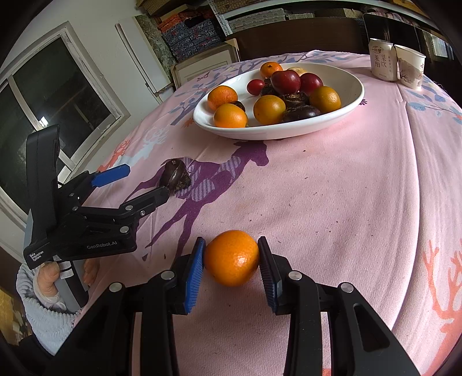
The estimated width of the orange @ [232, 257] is 3.5 centimeters.
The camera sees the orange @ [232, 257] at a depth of 9.8 centimeters.
